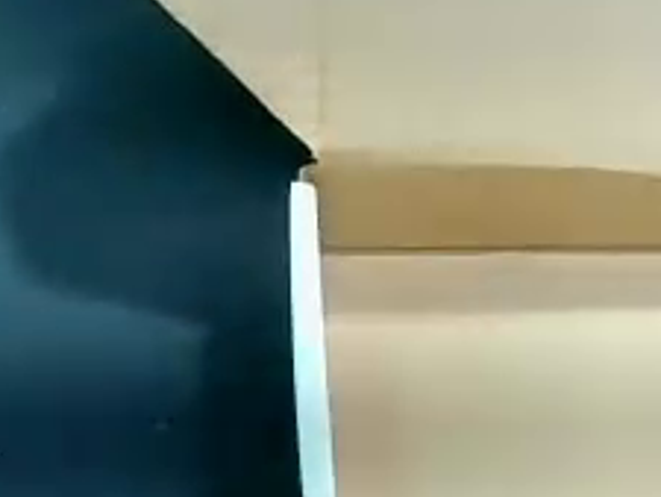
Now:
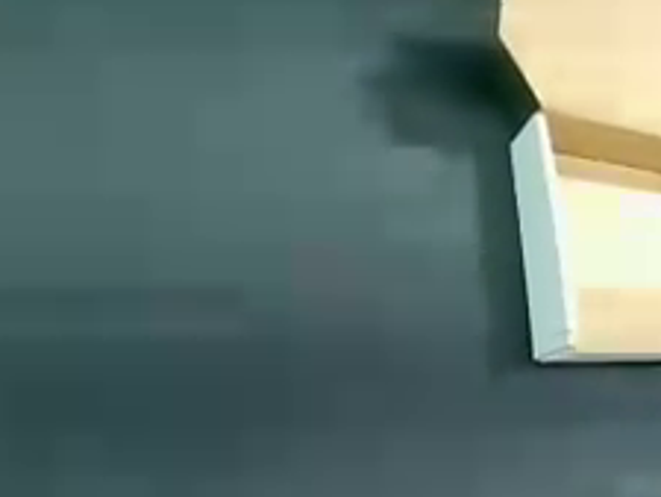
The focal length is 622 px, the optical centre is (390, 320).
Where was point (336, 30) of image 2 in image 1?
out of view
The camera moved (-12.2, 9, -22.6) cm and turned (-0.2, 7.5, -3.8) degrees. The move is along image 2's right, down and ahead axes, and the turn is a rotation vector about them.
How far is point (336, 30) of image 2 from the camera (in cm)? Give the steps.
Same point in image 1: out of view, so can't triangulate
Depth by eye ~ 36.8 cm
